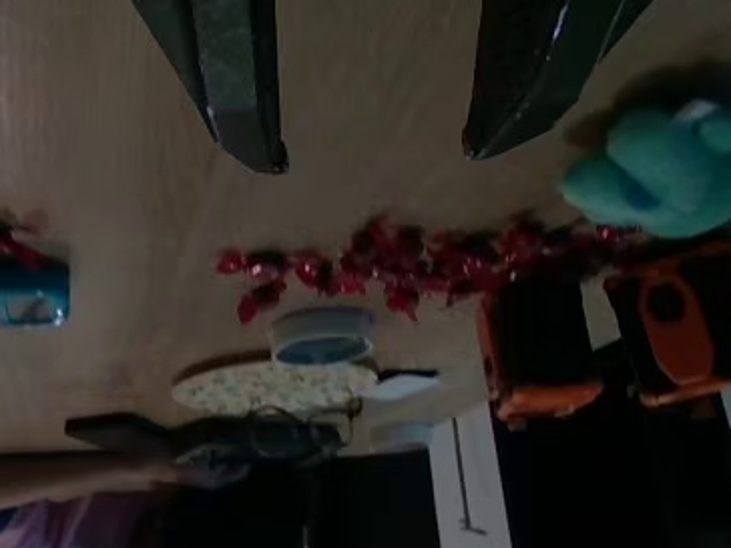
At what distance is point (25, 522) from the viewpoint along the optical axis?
3.283 feet

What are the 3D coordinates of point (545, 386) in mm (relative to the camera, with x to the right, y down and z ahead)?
(110, 69, 510)

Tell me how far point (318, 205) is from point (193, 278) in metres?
0.11

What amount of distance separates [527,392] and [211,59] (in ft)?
1.50

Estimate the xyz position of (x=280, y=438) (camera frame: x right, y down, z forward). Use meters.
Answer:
(-0.099, 0.186, 0.910)

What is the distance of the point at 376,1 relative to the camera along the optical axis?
27.2 cm

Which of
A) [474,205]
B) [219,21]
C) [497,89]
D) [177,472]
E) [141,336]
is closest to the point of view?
[219,21]

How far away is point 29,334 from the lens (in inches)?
21.71

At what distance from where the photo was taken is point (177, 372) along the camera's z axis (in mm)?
691

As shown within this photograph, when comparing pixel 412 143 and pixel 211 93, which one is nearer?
pixel 211 93

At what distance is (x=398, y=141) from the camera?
365 millimetres

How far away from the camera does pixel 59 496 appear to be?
0.99 metres

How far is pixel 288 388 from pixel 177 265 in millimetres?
324

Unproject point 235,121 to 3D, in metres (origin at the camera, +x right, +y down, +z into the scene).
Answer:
(-0.015, -0.017, 0.090)

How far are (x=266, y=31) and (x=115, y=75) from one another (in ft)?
0.76

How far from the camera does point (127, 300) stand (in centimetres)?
50.9

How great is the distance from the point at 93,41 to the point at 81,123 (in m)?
0.06

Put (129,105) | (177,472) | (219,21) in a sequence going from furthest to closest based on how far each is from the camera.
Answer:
(177,472) > (129,105) > (219,21)

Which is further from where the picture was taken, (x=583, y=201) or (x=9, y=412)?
(x=9, y=412)

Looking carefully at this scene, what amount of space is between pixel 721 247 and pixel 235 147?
0.47 meters

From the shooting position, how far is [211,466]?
37.25 inches

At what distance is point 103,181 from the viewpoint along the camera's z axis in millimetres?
363

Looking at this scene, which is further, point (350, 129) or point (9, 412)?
point (9, 412)
